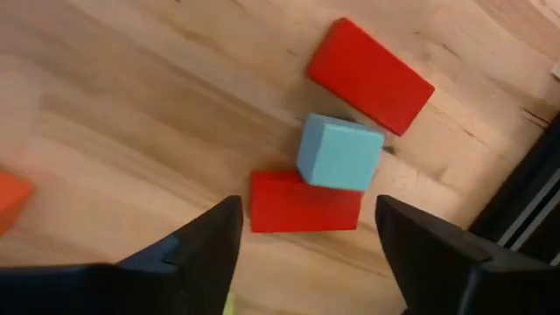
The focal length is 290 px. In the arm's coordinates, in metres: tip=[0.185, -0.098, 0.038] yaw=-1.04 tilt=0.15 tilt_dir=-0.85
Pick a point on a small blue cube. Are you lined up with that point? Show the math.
Small blue cube: at (341, 145)
Going straight down, the gripper lands at: (294, 165)
Offset right in the image ≈ 0.019 m
Offset up in the image ≈ 0.015 m
Image right, in the arm's axes = (cos(yaw), sin(yaw)) = (cos(-1.04), sin(-1.04)) = (0.506, -0.862)
Image up, in the arm's axes = (-sin(yaw), cos(yaw)) = (0.862, 0.506)
Move = offset right × image right + offset up × image up = 0.019 × (0.506, -0.862) + 0.015 × (0.862, 0.506) = (0.023, -0.009) m
New position = tip + move = (0.185, -0.098) + (0.023, -0.009) = (0.208, -0.107) m
Distance to move = √(0.023² + (-0.009)²) = 0.025 m
Lined up (within 0.02 m)? 0.025 ≥ 0.02, so no
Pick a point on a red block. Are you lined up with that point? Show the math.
Red block: at (354, 66)
Going straight down, the gripper lands at: (294, 165)
Offset right in the image ≈ 0.028 m
Offset up in the image ≈ 0.051 m
Image right, in the arm's axes = (cos(yaw), sin(yaw)) = (cos(-1.04), sin(-1.04)) = (0.506, -0.862)
Image up, in the arm's axes = (-sin(yaw), cos(yaw)) = (0.862, 0.506)
Move = offset right × image right + offset up × image up = 0.028 × (0.506, -0.862) + 0.051 × (0.862, 0.506) = (0.058, 0.002) m
New position = tip + move = (0.185, -0.098) + (0.058, 0.002) = (0.243, -0.096) m
Distance to move = √(0.058² + 0.002²) = 0.058 m
Lined up (within 0.02 m)? 0.058 ≥ 0.02, so no
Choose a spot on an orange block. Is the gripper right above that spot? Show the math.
Orange block: at (16, 189)
Going straight down, the gripper lands at: (294, 165)
Offset right in the image ≈ -0.135 m
Offset up in the image ≈ -0.005 m
Image right, in the arm's axes = (cos(yaw), sin(yaw)) = (cos(-1.04), sin(-1.04)) = (0.506, -0.862)
Image up, in the arm's axes = (-sin(yaw), cos(yaw)) = (0.862, 0.506)
Move = offset right × image right + offset up × image up = -0.135 × (0.506, -0.862) + (-0.005) × (0.862, 0.506) = (-0.073, 0.114) m
New position = tip + move = (0.185, -0.098) + (-0.073, 0.114) = (0.112, 0.016) m
Distance to move = √((-0.073)² + 0.114²) = 0.135 m
Lined up (within 0.02 m)? 0.135 ≥ 0.02, so no
